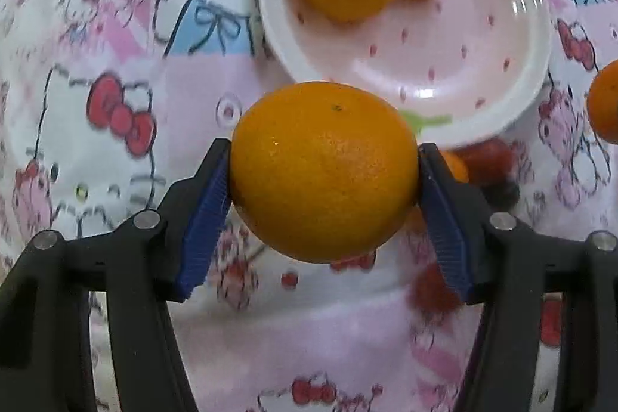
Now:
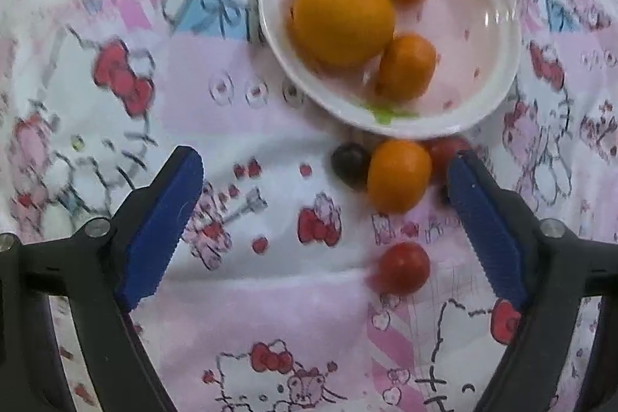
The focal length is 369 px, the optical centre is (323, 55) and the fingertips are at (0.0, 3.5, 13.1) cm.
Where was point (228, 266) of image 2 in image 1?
[257, 306]
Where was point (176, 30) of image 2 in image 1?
[170, 53]
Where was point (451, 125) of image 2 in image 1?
[487, 126]
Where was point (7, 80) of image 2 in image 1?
[2, 128]
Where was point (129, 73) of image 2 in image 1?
[125, 108]
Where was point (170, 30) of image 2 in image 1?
[165, 54]
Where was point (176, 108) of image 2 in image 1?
[182, 141]
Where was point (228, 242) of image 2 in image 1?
[255, 281]
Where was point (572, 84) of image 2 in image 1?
[603, 62]
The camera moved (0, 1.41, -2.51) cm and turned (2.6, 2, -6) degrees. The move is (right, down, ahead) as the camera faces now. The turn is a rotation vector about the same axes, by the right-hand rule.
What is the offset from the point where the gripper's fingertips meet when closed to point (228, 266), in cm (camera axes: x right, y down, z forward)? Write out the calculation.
In image 1: (257, 306)
Lens distortion: too large to triangulate
Estimated depth ≈ 16.6 cm
Right of the camera ≈ -5.0 cm
Down from the camera ≈ 11.1 cm
From the fingertips = (right, down, depth) − fingertips = (-5.0, 11.1, 16.6) − (0.0, 3.5, 13.1) = (-5.0, 7.6, 3.5) cm
Between the fingers? no
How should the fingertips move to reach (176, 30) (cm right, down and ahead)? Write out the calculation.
In image 1: (170, 53)
Lens distortion: small
With the camera's turn undone = (170, 53) rotated by (-2.6, -2, 6) degrees = (155, 53)
Disparity in y = 53 − 30 = 23 px
Pixels from centre = 53 − 55 = -2 px
Depth = (focal length × move down − pixels from centre × move ahead) ÷ disparity = (369 × 1.41 − (-2) × (-2.51)) ÷ 23 = (520.29 − 5.02) ÷ 23 = 515.27 ÷ 23 = 22.4 cm
Right of the camera ≈ -9.5 cm
Down from the camera ≈ -1.6 cm
From the fingertips = (right, down, depth) − fingertips = (-9.5, -1.6, 22.4) − (0.0, 3.5, 13.1) = (-9.5, -5.1, 9.3) cm
Between the fingers? no
